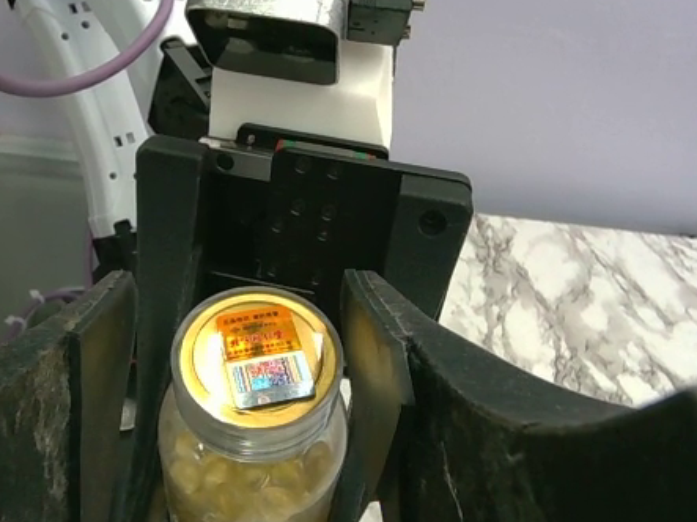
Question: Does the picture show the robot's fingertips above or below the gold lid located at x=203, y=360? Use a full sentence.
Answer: The robot's fingertips appear above the gold lid located at x=203, y=360 in the picture.

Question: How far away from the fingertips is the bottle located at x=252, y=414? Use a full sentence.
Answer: Right now, the bottle located at x=252, y=414 is 0.032 meters from the gripper tips.

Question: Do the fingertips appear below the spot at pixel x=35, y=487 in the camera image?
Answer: No.

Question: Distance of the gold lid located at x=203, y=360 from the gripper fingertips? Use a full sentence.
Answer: Distance from the claw tips to the gold lid located at x=203, y=360 is estimated at 0.021 meters.

